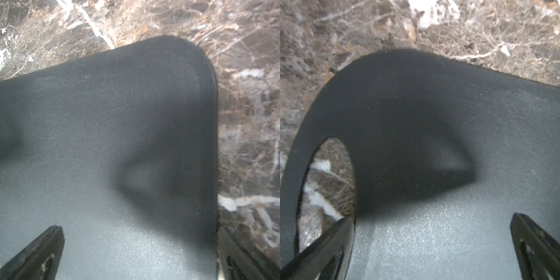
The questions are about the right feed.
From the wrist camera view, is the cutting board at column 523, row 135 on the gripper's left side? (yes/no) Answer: No
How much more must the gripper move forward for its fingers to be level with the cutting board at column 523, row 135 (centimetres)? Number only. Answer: 5.1
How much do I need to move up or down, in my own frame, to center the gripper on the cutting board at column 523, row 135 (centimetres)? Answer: 3.1 up
